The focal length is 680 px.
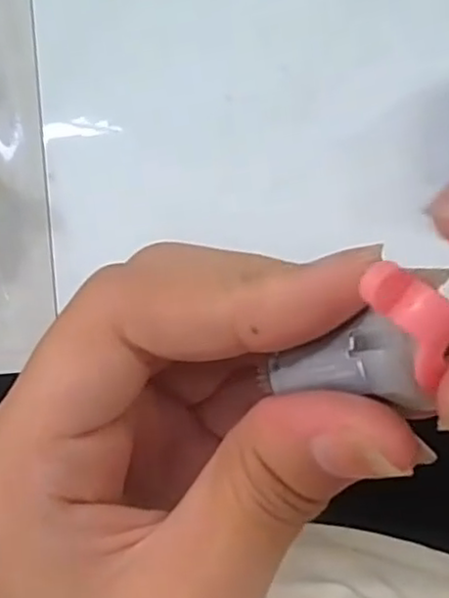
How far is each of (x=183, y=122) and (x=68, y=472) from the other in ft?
0.353

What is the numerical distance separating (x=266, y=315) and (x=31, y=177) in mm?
100

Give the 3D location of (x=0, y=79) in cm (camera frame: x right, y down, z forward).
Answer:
(-6.1, -5.9, 17.9)

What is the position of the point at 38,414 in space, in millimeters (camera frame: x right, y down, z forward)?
(-31, 19, 110)

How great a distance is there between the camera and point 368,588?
0.314 m

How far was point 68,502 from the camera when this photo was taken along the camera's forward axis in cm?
11.1

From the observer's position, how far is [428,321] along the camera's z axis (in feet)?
0.334

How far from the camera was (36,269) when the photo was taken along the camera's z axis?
0.598 feet

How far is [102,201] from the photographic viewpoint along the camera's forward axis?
18.4 cm

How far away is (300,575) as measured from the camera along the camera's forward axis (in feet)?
1.025

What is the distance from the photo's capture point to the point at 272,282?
0.108m

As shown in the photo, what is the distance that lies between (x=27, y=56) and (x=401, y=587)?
276 millimetres

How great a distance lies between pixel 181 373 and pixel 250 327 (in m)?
0.038

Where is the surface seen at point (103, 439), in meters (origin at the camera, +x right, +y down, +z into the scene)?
(-0.022, 0.025, 0.117)

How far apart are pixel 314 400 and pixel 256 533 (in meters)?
0.025

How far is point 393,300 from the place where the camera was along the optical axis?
101 millimetres

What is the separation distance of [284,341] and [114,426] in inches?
1.37

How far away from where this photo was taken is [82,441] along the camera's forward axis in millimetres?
112
